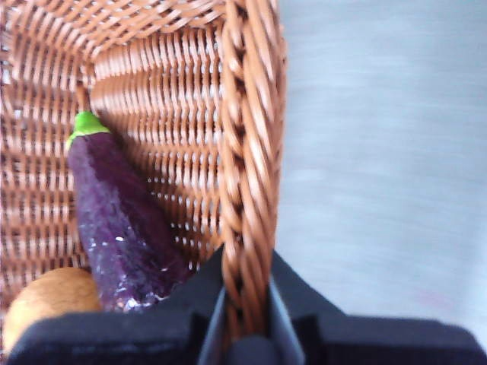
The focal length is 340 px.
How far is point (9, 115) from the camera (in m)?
0.21
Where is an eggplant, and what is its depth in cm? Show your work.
Position in the image: (138, 264)
Endpoints: (78, 226), (148, 193)
Apparent size = √((148 - 78)² + (226 - 193)²) = 77 px
Real size ≈ 3.8 cm
Distance from the camera = focal length · real size / apparent size = 340 · 3.8 / 77 = 16.8 cm
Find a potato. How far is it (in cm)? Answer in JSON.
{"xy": [63, 290], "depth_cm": 18.0}
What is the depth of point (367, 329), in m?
0.06
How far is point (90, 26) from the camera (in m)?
0.20
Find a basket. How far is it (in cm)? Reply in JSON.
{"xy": [183, 77], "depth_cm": 18.0}
